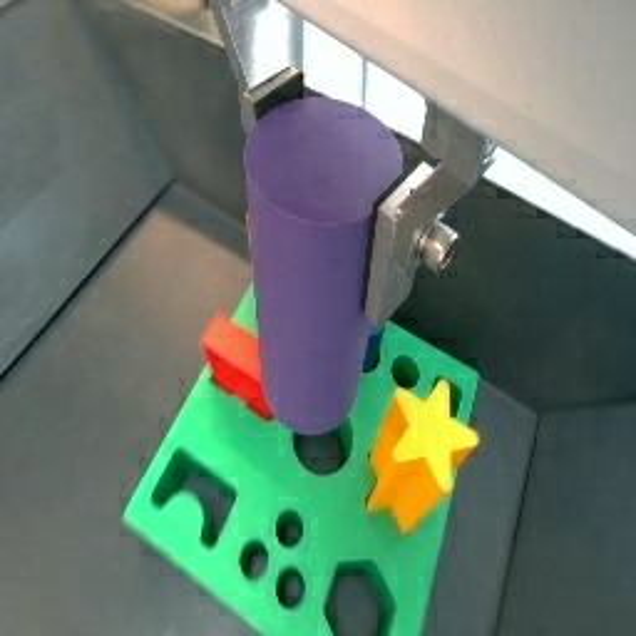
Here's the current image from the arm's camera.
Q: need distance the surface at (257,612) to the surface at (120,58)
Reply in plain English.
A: Straight-line distance, the surface at (257,612) to the surface at (120,58): 49.0 cm.
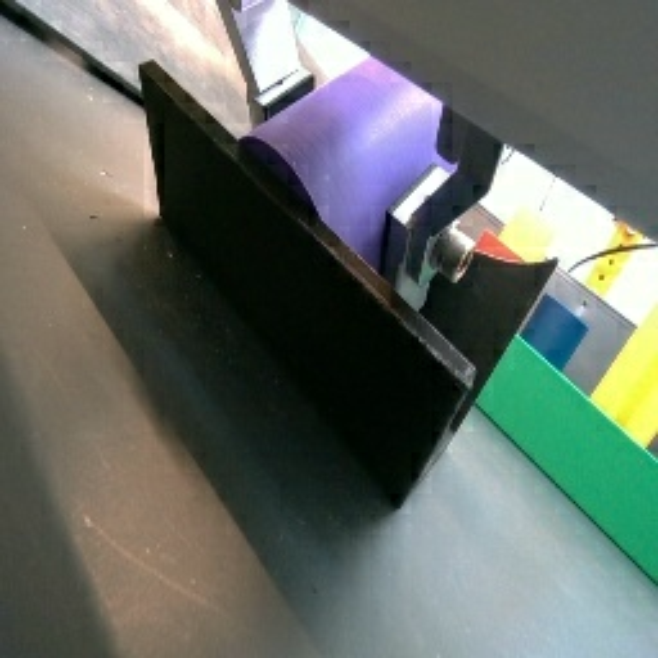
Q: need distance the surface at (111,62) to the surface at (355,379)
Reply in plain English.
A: Straight-line distance, the surface at (111,62) to the surface at (355,379): 28.0 cm.
